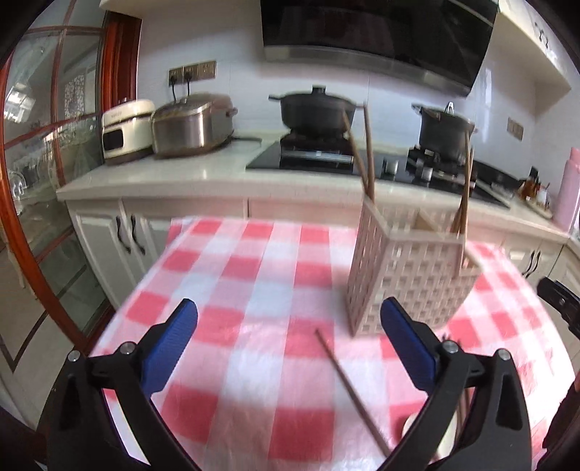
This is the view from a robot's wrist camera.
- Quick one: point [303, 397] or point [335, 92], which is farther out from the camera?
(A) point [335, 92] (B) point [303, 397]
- (A) point [335, 92]
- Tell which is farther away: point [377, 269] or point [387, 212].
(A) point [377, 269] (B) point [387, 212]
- (B) point [387, 212]
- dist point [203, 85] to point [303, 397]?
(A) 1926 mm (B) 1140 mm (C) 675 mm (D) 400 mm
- (B) 1140 mm
